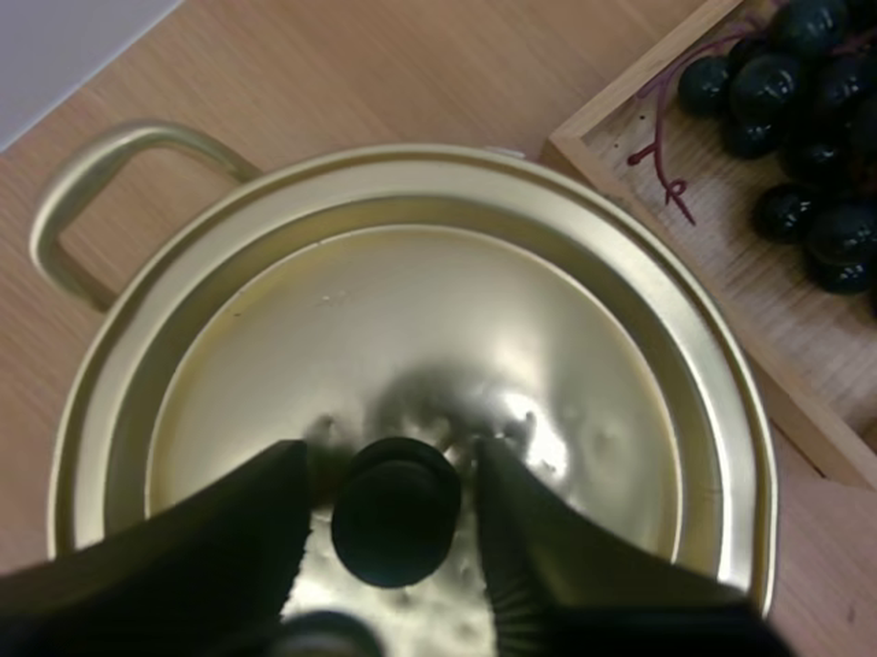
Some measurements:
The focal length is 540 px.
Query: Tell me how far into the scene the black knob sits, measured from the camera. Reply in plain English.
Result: From the viewpoint of this photo, the black knob is 103 millimetres away.
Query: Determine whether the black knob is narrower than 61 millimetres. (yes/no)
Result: yes
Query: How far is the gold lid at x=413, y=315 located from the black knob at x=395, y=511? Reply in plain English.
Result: The Euclidean distance from the gold lid to the black knob measures 51 millimetres.
